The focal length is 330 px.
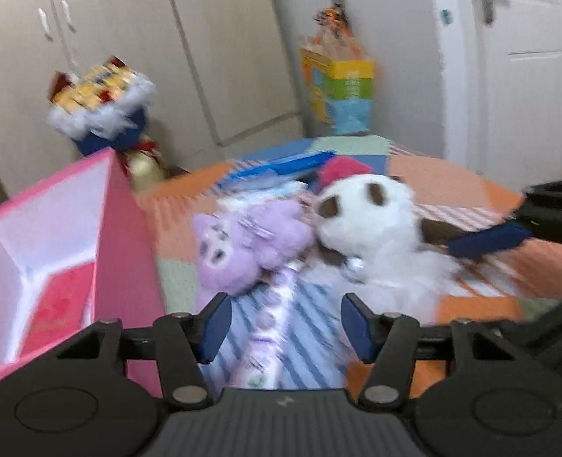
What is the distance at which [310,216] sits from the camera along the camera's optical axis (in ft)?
0.915

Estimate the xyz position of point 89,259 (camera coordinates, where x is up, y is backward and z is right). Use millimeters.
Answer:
(-38, -347, -231)

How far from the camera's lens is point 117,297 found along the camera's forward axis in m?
0.155

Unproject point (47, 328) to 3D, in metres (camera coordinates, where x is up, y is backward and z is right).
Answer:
(-0.101, -0.254, -0.232)

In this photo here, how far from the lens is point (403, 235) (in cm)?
21.3

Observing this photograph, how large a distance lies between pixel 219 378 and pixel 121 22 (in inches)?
38.07

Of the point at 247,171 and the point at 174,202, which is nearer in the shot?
the point at 247,171

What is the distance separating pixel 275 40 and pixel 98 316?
1.127 metres

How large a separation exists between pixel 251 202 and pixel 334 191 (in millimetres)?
103

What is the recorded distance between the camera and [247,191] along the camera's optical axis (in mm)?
338

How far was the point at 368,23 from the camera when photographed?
2.222 feet

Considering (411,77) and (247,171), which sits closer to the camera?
(247,171)

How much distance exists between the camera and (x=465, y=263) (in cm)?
23.4

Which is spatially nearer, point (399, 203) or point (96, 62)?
point (399, 203)

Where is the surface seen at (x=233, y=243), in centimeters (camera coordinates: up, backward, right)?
(-1.1, -25.1, -3.6)

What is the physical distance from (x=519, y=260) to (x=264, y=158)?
39.1 centimetres

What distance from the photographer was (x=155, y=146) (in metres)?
0.763

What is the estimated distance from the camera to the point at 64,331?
24.8 cm

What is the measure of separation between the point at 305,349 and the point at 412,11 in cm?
69.6

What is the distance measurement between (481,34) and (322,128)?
0.673m

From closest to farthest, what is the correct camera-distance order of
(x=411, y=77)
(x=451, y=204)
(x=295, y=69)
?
(x=451, y=204) → (x=411, y=77) → (x=295, y=69)

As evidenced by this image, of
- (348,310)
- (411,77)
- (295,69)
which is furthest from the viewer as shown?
(295,69)

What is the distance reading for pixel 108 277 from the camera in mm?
154
